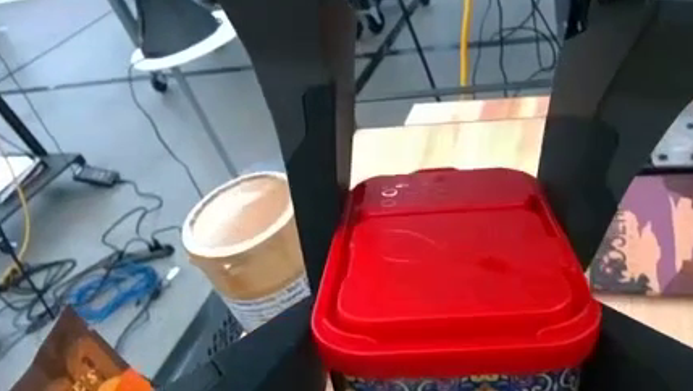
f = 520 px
<question>From where the camera sits, does the spot at pixel (162, 206) lie nearer than the spot at pixel (31, 4)?</question>
<answer>Yes</answer>
<question>Depth-wise, which is further back, the spot at pixel (428, 378) or the spot at pixel (55, 353)?</question>
<answer>Of the spot at pixel (428, 378) and the spot at pixel (55, 353), the more remote from the camera is the spot at pixel (55, 353).</answer>
<question>What depth would a depth sensor at the camera report for the spot at pixel (516, 288)?</question>
<answer>Along the camera's viewing axis, the spot at pixel (516, 288) is 81 millimetres out.</answer>
<question>Which has the larger distance to the camera, the spot at pixel (304, 241) or the spot at pixel (285, 385)?</question>
<answer>In this photo, of the spot at pixel (304, 241) and the spot at pixel (285, 385), the more distant one is the spot at pixel (304, 241).</answer>
<question>How far from the spot at pixel (162, 206) is the spot at pixel (55, 353)?</question>
<answer>The 3D distance between the spot at pixel (55, 353) and the spot at pixel (162, 206) comes to 2196 millimetres.</answer>
<question>What distance is there between the spot at pixel (516, 288) and the spot at pixel (304, 241)?</question>
<answer>The distance separating the spot at pixel (516, 288) and the spot at pixel (304, 241) is roughly 49 millimetres.</answer>
<question>how far is the spot at pixel (428, 378) from the spot at pixel (285, 385) in real life</question>
<answer>The estimated distance from the spot at pixel (428, 378) to the spot at pixel (285, 385) is 22 millimetres.</answer>
